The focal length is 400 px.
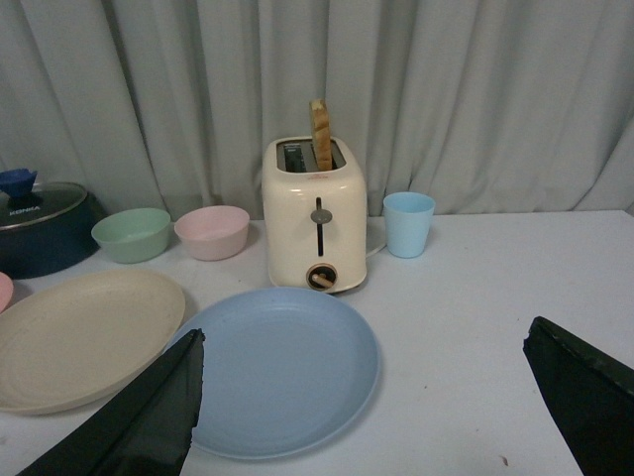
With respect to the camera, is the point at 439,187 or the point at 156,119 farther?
the point at 439,187

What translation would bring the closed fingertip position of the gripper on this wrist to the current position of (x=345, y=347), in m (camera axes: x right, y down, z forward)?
(0.024, 0.096, 0.347)

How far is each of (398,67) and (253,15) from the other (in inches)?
8.72

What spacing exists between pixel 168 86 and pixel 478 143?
0.501 meters

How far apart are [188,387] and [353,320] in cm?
38.9

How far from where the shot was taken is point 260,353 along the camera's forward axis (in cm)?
44.5

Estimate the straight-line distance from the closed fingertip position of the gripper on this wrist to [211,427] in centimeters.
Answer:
31.9

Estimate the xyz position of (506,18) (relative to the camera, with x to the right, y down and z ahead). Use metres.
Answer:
(0.267, -0.316, 0.550)

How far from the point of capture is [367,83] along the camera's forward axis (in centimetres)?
57.0

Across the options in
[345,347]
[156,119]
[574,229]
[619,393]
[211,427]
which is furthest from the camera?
[574,229]

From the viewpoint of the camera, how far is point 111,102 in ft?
1.956

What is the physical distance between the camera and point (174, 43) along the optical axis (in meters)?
0.544

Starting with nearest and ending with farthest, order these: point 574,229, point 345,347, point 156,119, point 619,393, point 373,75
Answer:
point 619,393 < point 345,347 < point 373,75 < point 156,119 < point 574,229

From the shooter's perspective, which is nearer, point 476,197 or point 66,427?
point 66,427

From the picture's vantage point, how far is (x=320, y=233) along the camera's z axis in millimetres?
473

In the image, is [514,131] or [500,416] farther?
[514,131]

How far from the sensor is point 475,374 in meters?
0.420

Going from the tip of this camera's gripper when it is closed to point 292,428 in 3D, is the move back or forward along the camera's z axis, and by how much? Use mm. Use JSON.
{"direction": "forward", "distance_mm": 263}

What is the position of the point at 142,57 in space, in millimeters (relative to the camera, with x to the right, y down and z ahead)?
(-258, -273, 576)

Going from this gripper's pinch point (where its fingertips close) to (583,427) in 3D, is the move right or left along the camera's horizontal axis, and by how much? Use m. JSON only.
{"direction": "right", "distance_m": 0.048}

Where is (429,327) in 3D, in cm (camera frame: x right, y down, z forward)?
(13.7, 10.4, 48.1)

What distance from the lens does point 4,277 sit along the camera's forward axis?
1.813 ft

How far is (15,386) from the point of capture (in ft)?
1.345

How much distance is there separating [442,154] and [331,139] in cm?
19.0

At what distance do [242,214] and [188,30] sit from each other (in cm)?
28.4

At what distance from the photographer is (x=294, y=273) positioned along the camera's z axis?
50.5 centimetres

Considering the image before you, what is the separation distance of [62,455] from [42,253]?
63.8cm
